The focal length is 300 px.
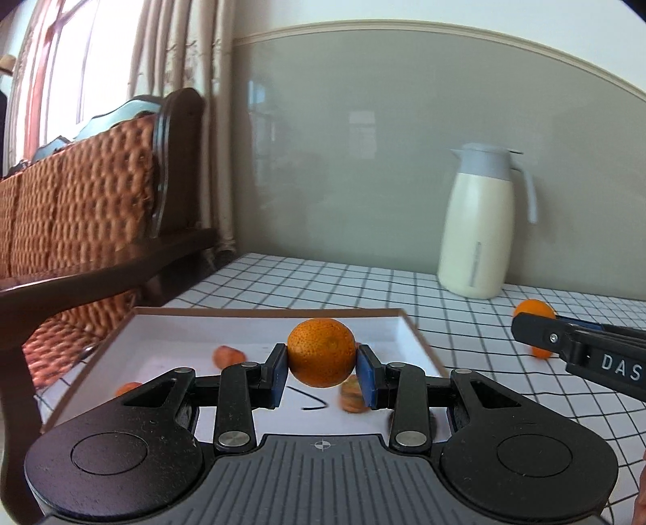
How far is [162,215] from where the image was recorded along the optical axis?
21.64 inches

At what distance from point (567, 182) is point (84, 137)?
130.2 centimetres

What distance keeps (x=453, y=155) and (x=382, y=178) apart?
0.162m

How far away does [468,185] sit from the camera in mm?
456

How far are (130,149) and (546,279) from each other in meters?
1.000

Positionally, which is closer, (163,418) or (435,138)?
(163,418)

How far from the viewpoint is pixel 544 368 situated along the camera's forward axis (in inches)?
11.74

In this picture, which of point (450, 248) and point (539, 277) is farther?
point (539, 277)

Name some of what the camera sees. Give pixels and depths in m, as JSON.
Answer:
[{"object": "round dimpled orange tangerine", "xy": [321, 352], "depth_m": 0.134}, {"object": "shallow white brown-rimmed cardboard tray", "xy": [408, 327], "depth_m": 0.327}]

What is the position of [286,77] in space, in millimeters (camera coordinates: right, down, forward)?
(-86, -466, 583)

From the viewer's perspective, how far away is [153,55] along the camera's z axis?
54.2 centimetres

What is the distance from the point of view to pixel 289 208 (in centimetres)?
68.4

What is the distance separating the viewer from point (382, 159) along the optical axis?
1.953ft

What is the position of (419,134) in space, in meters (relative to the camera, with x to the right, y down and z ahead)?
(0.201, -0.300, 0.557)

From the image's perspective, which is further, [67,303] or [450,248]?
[450,248]

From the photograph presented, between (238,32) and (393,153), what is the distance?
1.727ft

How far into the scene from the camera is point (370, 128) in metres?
0.581

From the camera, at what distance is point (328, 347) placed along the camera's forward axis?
135mm
